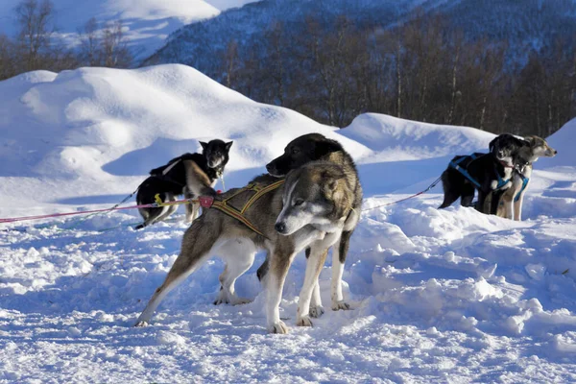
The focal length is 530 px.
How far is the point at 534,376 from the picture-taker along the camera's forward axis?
2473 mm

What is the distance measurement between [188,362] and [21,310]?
1.80m

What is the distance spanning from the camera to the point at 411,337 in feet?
9.98

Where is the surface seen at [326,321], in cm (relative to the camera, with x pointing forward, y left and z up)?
(354, -26, -87)

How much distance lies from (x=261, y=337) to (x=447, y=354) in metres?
1.08

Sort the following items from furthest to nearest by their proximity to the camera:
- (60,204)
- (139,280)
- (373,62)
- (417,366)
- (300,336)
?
(373,62) → (60,204) → (139,280) → (300,336) → (417,366)

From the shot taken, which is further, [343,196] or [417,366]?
[343,196]

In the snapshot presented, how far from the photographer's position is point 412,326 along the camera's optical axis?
3203 mm

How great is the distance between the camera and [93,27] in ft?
128

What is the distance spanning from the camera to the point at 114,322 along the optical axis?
11.6 ft

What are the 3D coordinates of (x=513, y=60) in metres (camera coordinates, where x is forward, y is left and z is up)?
(44.47, -19.05, 11.17)

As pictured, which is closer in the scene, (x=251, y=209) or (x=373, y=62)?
(x=251, y=209)

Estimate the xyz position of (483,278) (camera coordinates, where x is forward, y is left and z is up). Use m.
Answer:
(3.55, -1.32, -0.59)

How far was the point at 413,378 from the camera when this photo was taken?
2480mm

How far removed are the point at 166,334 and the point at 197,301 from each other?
924 mm

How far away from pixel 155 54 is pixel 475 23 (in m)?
41.1

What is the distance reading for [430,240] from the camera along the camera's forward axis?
4.98 m

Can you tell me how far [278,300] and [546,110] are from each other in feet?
111

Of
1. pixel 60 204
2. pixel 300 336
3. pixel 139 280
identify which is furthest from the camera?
pixel 60 204

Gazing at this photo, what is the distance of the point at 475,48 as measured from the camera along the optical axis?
31.4m

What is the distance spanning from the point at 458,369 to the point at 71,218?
23.8 ft

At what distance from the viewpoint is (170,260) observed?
195 inches

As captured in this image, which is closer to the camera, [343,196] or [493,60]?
[343,196]
